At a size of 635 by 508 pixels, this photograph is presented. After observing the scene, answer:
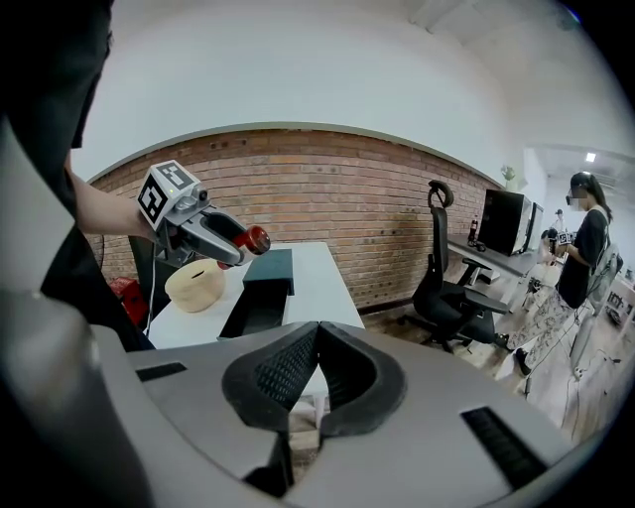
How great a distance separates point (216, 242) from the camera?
0.610 feet

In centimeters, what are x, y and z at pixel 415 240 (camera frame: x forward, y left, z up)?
(118.8, -85.4, 7.1)

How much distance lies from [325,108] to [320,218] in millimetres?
661

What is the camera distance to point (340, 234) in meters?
1.04

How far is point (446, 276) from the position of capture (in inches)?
58.79

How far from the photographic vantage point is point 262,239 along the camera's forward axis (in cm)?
22.8

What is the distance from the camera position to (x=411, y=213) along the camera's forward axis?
1.09 m

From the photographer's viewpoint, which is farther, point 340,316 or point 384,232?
point 384,232

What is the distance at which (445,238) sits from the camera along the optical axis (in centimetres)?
83.1

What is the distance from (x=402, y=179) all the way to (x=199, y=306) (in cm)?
135.0

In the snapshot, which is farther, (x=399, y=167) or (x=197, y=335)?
(x=399, y=167)

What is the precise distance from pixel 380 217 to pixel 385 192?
0.606 feet

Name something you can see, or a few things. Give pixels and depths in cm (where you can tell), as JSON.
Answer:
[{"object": "bottle", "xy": [246, 238], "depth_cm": 21.2}, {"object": "black office chair", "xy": [458, 304]}, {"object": "box", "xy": [252, 303], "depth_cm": 40.9}]

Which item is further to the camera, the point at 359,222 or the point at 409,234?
the point at 409,234

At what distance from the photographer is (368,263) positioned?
1173mm

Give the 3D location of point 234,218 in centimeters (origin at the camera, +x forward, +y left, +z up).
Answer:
(25.9, 15.7, 5.6)

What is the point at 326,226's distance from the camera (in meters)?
1.01

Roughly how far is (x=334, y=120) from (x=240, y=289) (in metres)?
0.94
